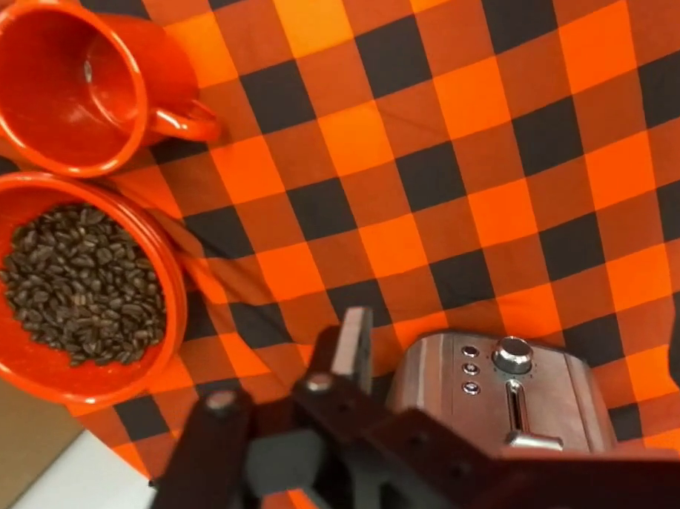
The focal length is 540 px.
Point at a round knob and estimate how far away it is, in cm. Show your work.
Pixel: (512, 349)
Edge pixels: (495, 349), (531, 361)
Size in pixels = √((531 - 495)² + (361 - 349)²) = 38 px
Physical size ≈ 2.5 cm
Distance from the camera = focal length × physical size / size in pixels = 540 × 2.5 / 38 = 35.5 cm
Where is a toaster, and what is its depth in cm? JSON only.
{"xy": [502, 387], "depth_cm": 35.0}
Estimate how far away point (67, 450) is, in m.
0.90
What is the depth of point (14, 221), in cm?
37.6
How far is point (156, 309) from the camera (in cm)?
38.6
